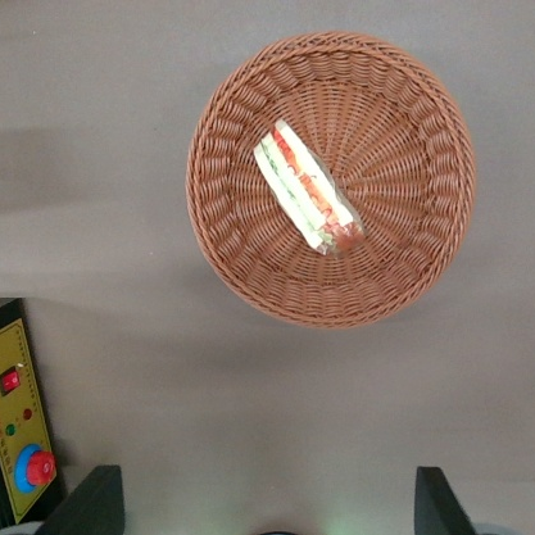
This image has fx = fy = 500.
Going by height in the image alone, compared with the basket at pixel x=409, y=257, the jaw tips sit lower.
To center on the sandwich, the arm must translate right.
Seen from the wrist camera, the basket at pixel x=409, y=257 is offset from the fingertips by 125 mm right.
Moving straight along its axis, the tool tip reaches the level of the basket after 403 mm.
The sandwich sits 462 mm from the camera.
